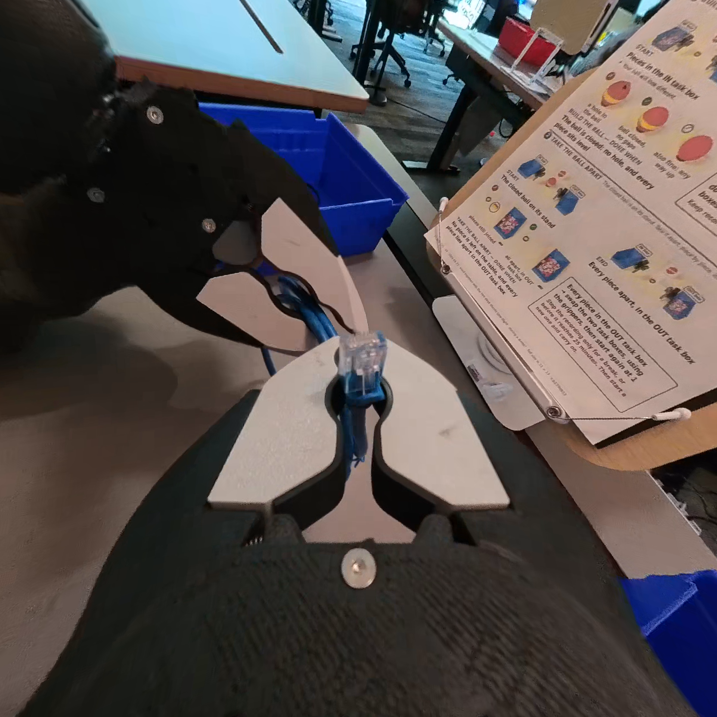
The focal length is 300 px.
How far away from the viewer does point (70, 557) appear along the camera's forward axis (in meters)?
0.216

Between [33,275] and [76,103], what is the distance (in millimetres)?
173

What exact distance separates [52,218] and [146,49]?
63.4cm

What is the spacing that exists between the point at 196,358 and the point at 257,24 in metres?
0.942

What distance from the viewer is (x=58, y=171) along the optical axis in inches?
2.64

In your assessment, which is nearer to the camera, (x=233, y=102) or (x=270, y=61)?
(x=233, y=102)

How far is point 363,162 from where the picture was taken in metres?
0.458

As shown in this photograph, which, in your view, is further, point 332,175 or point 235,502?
point 332,175

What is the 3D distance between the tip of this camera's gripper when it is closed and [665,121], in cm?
34.2

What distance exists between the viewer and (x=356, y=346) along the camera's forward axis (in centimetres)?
8.6

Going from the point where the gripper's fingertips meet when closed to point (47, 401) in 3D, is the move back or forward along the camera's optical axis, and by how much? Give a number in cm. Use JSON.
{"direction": "forward", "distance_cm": 11.5}

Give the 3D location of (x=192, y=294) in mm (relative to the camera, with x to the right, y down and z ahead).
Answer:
(-82, -31, 148)

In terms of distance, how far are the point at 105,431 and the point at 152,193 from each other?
0.230 meters

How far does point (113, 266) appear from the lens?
0.469ft

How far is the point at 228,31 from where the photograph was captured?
65.8 centimetres

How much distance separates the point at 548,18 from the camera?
1326 mm

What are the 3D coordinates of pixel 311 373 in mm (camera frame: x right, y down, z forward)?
(-16, 5, 102)

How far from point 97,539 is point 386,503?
0.887ft

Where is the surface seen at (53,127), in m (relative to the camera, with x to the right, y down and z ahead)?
(-0.062, -0.047, 0.061)

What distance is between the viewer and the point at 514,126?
1514 millimetres

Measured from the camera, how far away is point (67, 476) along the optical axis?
238mm

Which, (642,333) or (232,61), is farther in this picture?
(232,61)

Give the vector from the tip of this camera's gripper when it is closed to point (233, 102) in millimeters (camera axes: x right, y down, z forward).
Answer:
(-249, -503, 455)

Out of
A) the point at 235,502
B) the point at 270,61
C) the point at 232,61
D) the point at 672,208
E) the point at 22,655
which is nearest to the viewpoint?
the point at 235,502

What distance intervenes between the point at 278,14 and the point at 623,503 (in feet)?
4.332

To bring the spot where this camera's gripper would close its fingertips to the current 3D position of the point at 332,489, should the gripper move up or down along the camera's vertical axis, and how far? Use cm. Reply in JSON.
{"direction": "down", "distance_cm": 4.0}

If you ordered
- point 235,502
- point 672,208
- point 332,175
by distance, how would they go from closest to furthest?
point 235,502 < point 672,208 < point 332,175
